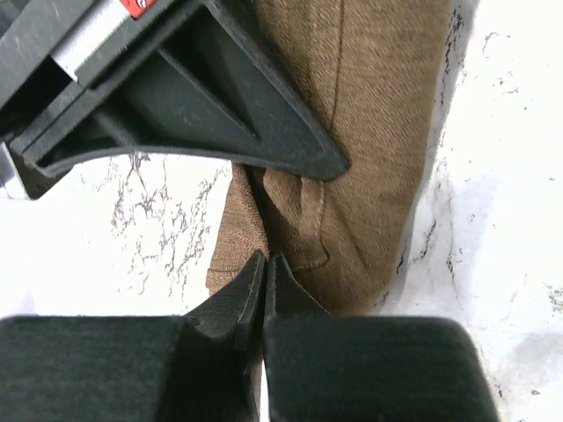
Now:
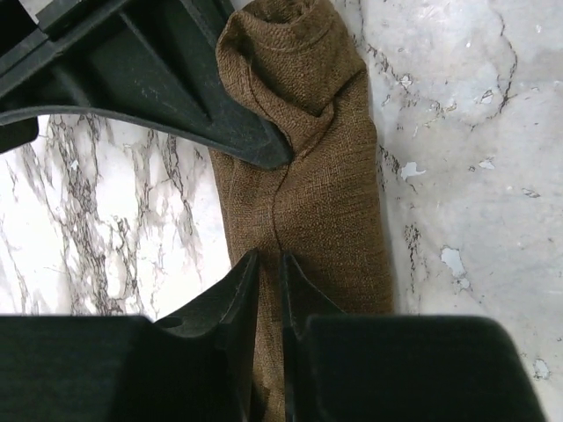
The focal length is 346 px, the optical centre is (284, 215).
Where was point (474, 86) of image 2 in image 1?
out of view
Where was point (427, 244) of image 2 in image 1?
[469, 35]
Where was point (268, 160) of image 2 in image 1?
moved
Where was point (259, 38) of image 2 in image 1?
moved
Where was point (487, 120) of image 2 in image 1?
out of view
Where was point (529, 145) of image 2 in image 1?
out of view
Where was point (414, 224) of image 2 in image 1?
[458, 9]
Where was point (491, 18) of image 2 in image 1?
out of view
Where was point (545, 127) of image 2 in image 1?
out of view
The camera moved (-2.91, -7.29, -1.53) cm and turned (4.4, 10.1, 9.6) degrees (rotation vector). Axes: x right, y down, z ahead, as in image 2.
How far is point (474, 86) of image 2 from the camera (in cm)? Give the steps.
Match in image 1: out of view, so can't triangulate
Depth by eye ≈ 12.6 cm
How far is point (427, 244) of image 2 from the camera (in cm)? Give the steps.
Match in image 1: (469, 35)
Lens distortion: small
With the camera's turn undone = (469, 35) rotated by (-4.4, -10.1, -9.6) degrees = (365, 57)
Disparity in y = 57 − 244 = -187 px
Pixels from centre = 57 − 215 = -158 px
Depth = (focal length × move down − pixels from centre × move ahead) / disparity = (346 × (-7.29) − (-158) × (-1.53)) / (-187) = (-2522.34 − 241.74) / (-187) = -2764.08 / (-187) = 14.8 cm
